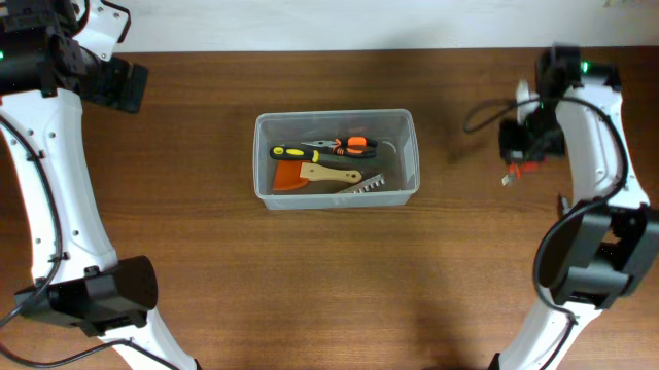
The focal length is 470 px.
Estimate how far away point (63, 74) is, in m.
0.45
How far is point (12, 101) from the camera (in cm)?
42.5
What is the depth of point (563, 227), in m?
0.52
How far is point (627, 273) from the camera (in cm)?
50.9
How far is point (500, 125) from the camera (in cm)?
77.8
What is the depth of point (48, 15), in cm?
47.6
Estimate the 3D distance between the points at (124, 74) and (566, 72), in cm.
56.9
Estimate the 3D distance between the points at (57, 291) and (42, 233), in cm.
8.4
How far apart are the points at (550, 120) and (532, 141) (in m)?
0.06
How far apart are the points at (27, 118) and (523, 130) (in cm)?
66.2
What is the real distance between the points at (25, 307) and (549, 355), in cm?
60.3
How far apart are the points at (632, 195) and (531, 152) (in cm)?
26.9
